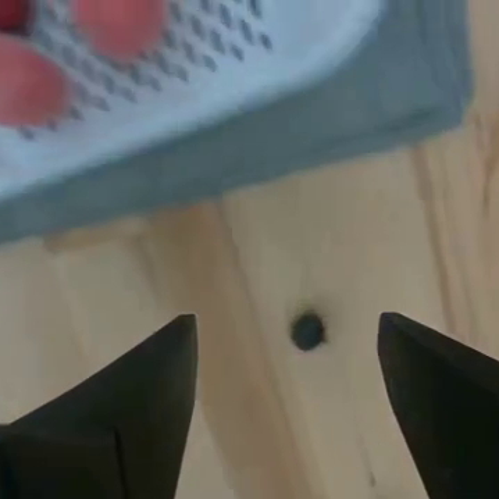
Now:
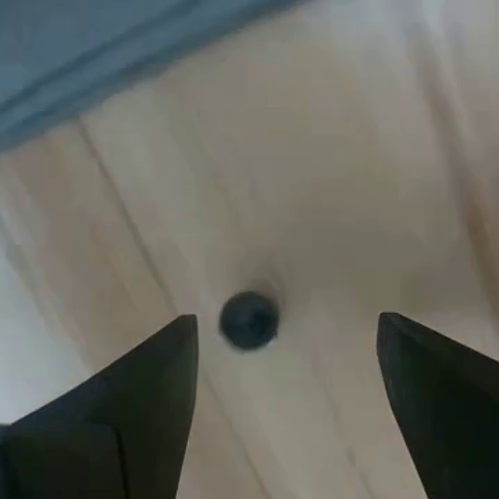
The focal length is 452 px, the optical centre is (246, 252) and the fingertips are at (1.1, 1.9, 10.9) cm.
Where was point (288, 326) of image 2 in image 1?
[334, 331]
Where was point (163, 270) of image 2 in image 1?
[254, 291]
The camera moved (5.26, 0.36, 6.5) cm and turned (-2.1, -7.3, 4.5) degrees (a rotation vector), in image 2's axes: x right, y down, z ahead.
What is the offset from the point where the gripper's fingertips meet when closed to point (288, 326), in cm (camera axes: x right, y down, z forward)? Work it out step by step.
Same point in image 1: (334, 331)
Lens distortion: small
Without the rotation = (334, 331) rotated by (2.1, 7.3, -4.5) degrees = (400, 307)
Shift in x = 400 - 288 = 112 px
Pixels from centre = 400 - 246 = 154 px
Depth = (focal length * move right - pixels from centre * move ahead) / shift = (452 * 5.26 - 154 * 6.5) / 112 = (2377.52 - 1001) / 112 = 1376.52 / 112 = 12.3 cm
Right of the camera = (x - centre x) * depth / focal length = (288 - 246) * 12.3 / 452 = 1.1 cm
Down from the camera = (y - centre y) * depth / focal length = (326 - 252) * 12.3 / 452 = 2.0 cm
From the fingertips = (right, down, depth) - fingertips = (1.1, 2.0, 12.3) - (1.1, 1.9, 10.9) = (0.0, 0.1, 1.4) cm
Is that point where the fingertips would close? maybe
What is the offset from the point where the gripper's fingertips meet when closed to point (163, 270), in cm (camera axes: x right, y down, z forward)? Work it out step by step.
Same point in image 1: (254, 291)
Lens distortion: small
Without the rotation = (254, 291) rotated by (2.1, 7.3, -4.5) degrees = (314, 272)
Shift in x = 314 - 163 = 151 px
Pixels from centre = 314 - 246 = 68 px
Depth = (focal length * move right - pixels from centre * move ahead) / shift = (452 * 5.26 - 68 * 6.5) / 151 = (2377.52 - 442) / 151 = 1935.52 / 151 = 12.8 cm
Right of the camera = (x - centre x) * depth / focal length = (163 - 246) * 12.8 / 452 = -2.4 cm
Down from the camera = (y - centre y) * depth / focal length = (270 - 252) * 12.8 / 452 = 0.5 cm
From the fingertips = (right, down, depth) - fingertips = (-2.4, 0.5, 12.8) - (1.1, 1.9, 10.9) = (-3.5, -1.4, 1.9) cm
Is that point where the fingertips would close? no
